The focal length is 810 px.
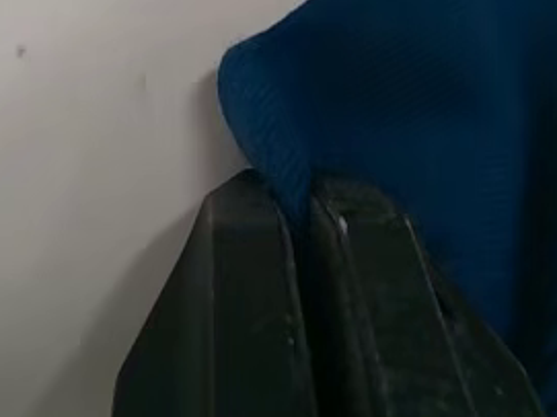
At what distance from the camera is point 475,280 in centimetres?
9.5

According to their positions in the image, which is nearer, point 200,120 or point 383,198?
point 383,198

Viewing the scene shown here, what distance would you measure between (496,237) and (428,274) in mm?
28

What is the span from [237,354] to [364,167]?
4.1 cm

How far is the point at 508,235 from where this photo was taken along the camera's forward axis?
0.324 feet

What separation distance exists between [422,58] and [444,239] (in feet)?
0.077

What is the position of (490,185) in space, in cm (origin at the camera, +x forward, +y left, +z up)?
(10.0, -2.5, 0.3)

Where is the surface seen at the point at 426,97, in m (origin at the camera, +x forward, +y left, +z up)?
(0.102, -0.018, 0.014)

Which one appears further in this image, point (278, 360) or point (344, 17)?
point (344, 17)

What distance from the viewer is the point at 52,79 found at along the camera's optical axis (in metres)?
0.104

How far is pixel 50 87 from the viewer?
4.08 inches

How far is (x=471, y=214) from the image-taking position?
0.321 ft

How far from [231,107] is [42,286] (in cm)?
3.1

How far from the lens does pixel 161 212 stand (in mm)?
100

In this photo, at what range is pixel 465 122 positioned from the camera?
0.335 feet

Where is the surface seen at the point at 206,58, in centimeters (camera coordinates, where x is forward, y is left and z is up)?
(10.8, 1.0, 2.0)

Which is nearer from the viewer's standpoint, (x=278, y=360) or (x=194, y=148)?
(x=278, y=360)

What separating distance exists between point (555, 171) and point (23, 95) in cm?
6.8

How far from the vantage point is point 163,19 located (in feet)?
0.361

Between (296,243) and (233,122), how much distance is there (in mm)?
22

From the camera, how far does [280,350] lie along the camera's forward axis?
64 mm
